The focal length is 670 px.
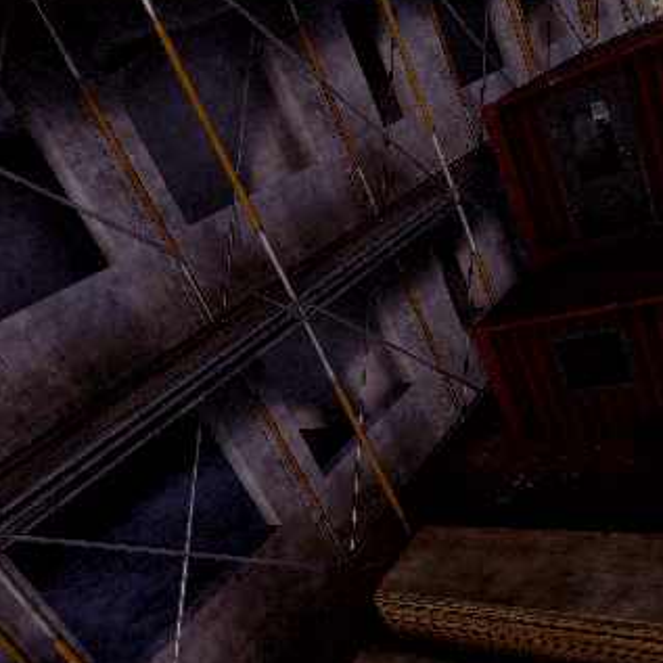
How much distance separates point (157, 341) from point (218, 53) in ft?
18.5

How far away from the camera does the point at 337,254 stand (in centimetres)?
982

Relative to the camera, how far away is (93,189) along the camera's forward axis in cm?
824

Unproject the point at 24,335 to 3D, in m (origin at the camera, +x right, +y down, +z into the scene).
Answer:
(-3.12, 0.11, 7.35)

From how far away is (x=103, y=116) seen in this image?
822 cm

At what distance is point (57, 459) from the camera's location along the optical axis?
20.1ft

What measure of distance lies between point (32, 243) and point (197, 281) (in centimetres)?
855

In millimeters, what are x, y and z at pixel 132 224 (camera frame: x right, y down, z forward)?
(-2290, -1174, 8512)

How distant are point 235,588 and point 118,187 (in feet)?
16.8

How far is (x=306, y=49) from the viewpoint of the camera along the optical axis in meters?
11.0

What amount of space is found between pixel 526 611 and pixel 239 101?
30.7ft

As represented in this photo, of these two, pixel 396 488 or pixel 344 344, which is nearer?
pixel 396 488

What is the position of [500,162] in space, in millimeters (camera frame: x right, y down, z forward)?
(2810, -2667, 11227)

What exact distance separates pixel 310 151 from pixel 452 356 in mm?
4574

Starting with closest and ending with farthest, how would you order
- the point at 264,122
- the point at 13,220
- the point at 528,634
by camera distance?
the point at 528,634
the point at 264,122
the point at 13,220

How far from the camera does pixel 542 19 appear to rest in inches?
789

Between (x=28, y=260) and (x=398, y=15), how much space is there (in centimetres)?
928

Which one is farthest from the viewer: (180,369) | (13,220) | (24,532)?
(13,220)

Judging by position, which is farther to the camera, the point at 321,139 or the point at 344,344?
the point at 344,344

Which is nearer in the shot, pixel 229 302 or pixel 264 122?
pixel 229 302

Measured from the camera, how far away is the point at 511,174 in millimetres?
11208

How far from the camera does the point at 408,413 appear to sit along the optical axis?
11.7 meters

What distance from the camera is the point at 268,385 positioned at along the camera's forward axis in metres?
9.54
